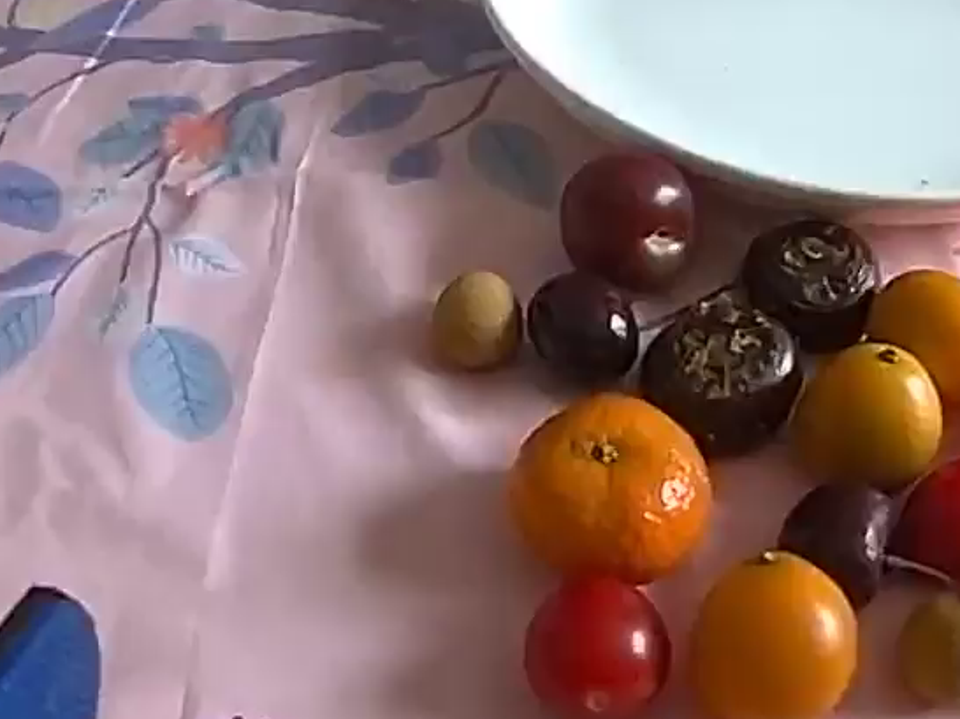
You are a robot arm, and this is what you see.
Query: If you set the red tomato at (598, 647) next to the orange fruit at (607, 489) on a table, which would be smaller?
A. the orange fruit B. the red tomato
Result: B
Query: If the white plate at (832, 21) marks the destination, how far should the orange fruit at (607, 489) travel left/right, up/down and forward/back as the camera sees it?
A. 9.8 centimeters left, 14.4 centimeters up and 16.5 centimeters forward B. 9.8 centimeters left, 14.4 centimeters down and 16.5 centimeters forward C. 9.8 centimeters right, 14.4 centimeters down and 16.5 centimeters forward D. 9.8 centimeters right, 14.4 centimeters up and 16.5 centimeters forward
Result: D
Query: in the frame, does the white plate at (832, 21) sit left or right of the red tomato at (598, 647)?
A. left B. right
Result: B
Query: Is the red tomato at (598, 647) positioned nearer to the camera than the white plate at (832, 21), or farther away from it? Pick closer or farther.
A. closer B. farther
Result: A
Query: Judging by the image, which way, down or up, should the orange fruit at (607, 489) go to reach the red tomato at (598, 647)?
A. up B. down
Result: B
